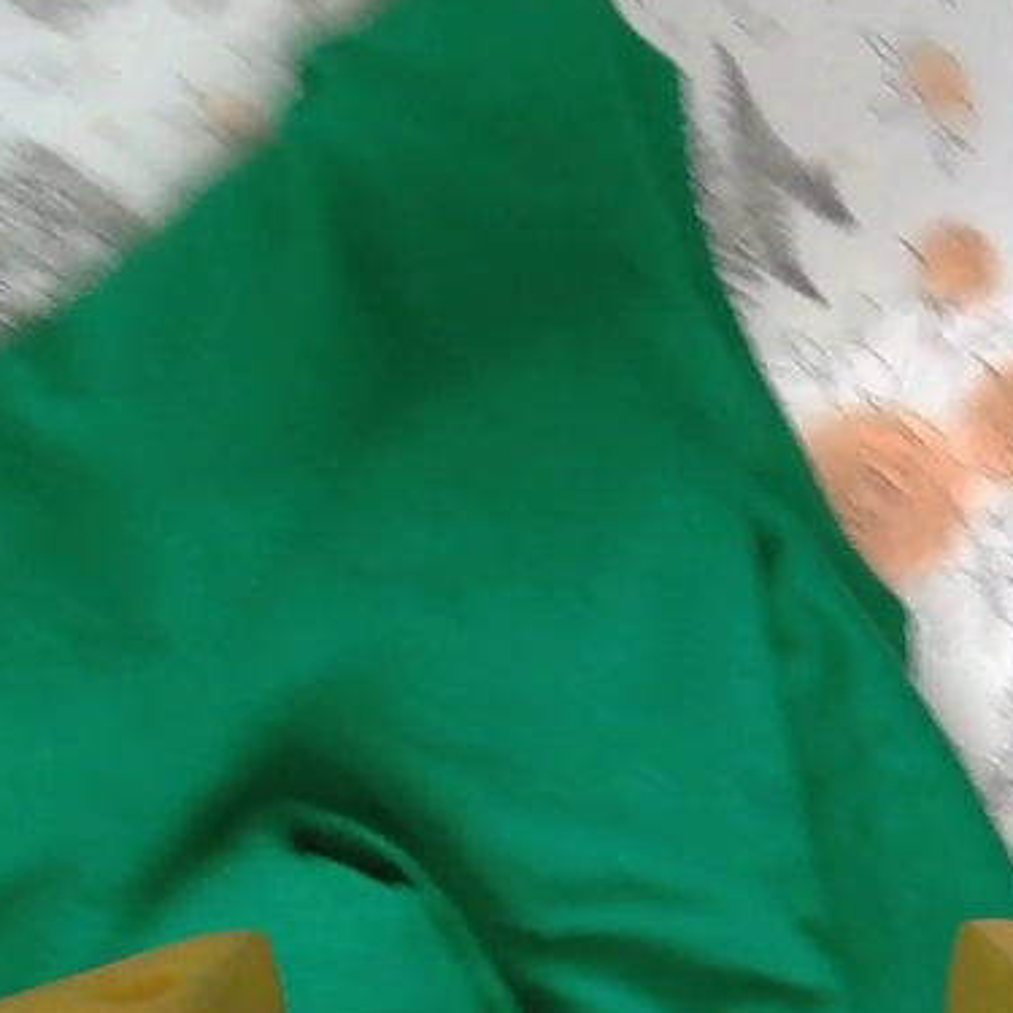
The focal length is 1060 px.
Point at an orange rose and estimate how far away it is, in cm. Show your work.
Location: (895, 479)
Opposite edges: (851, 415), (943, 558)
Apparent span = √((943 - 851)² + (558 - 415)²) = 170 px
Real span ≈ 3.8 cm
Depth = focal length × real span / apparent span = 1060 × 3.8 / 170 = 23.7 cm
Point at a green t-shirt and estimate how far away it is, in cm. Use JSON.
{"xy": [371, 590], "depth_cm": 20.4}
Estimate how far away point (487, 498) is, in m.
0.208
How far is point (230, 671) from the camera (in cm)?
20.1
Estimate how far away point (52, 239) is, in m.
0.214
